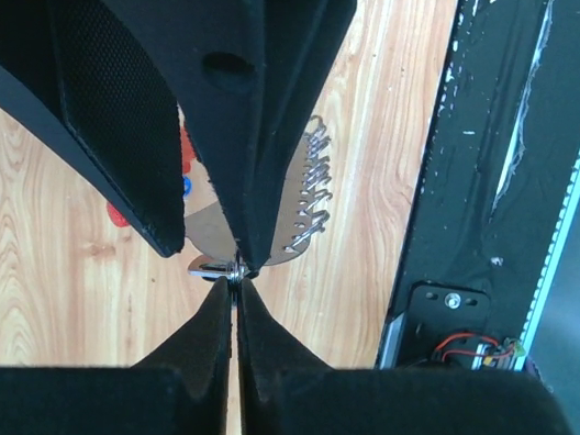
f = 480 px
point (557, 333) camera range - 0.46 m
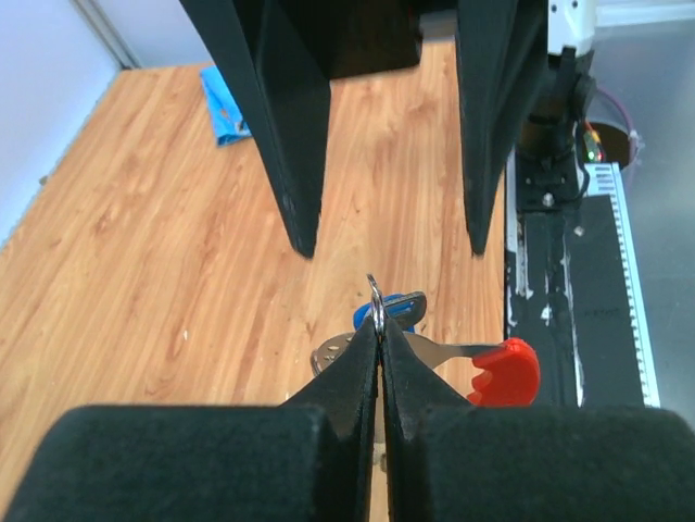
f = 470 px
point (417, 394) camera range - 0.08 m
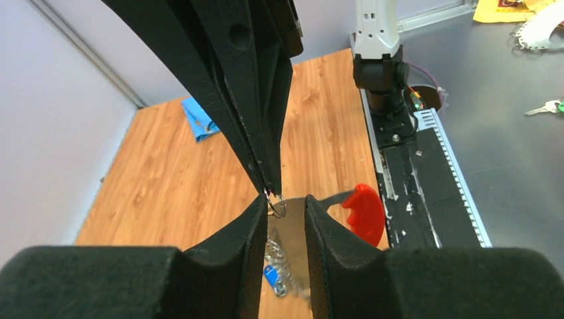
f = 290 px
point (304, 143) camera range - 0.61 m
